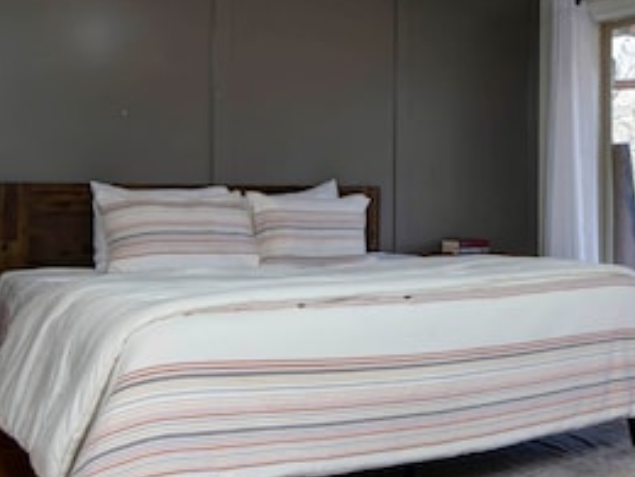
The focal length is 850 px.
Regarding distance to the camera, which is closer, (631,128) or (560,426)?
(560,426)

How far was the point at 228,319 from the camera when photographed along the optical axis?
2389mm

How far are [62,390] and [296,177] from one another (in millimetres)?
2608

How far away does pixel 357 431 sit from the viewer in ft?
8.28

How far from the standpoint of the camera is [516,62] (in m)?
5.62

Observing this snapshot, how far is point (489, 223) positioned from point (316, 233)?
173cm

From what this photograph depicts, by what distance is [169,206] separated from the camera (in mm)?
4037

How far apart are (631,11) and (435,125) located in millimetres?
1419

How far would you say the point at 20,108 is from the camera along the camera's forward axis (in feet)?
14.1

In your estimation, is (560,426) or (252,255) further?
(252,255)

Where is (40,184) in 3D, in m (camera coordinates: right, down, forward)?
(-1.25, -0.26, 4.30)

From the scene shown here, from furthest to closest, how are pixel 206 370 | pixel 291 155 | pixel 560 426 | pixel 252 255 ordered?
pixel 291 155 → pixel 252 255 → pixel 560 426 → pixel 206 370

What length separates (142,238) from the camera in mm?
3917

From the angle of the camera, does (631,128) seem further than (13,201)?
Yes

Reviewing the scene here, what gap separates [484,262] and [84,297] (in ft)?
5.04

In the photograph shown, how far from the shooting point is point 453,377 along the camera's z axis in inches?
105

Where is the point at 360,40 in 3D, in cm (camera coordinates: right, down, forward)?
(26, -118, 506)

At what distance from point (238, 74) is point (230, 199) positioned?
33.3 inches

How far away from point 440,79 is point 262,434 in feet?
11.3

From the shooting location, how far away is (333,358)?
8.18 feet

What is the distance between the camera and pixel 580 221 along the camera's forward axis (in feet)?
17.0

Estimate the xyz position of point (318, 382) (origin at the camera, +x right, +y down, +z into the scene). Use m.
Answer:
(0.01, 0.40, 2.47)

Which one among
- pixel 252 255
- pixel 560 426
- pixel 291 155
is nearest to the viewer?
pixel 560 426
